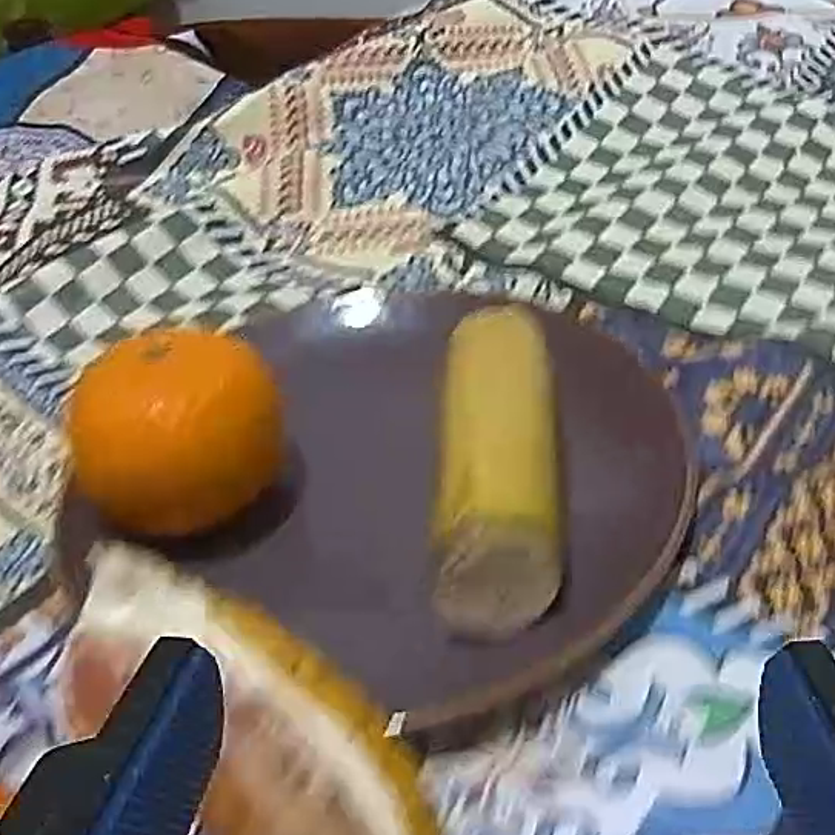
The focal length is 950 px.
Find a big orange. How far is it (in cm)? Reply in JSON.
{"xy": [174, 422], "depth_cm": 25.3}
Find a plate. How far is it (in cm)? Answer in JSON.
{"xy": [337, 554], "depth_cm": 26.9}
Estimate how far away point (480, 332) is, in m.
0.294
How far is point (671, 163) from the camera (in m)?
0.427
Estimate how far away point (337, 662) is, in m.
0.238
